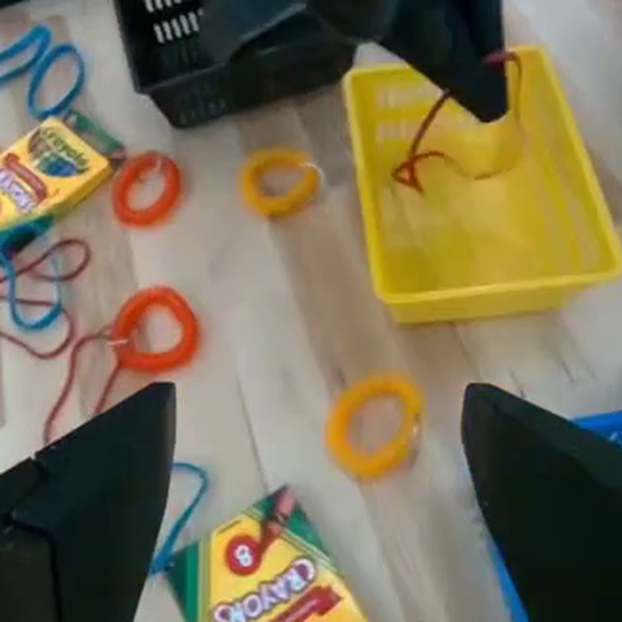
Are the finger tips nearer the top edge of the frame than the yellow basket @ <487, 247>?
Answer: No
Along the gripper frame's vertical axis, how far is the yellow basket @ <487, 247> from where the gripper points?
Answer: 4.1 centimeters down
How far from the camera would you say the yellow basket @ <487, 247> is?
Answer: 35.6 centimeters
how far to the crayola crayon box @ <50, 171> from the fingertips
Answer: 36.5 centimeters
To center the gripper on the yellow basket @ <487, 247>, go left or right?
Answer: Right
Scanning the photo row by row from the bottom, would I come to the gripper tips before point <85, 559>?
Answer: No
